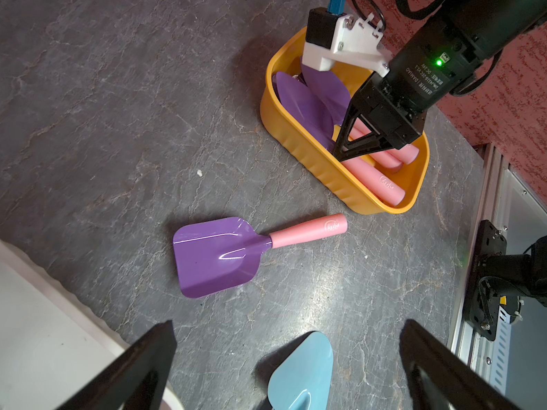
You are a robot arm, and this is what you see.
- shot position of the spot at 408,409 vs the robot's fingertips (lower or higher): Lower.
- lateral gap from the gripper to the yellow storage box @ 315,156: 37 millimetres right.
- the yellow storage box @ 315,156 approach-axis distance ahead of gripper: 214 millimetres.
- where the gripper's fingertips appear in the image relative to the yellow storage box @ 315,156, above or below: Below.
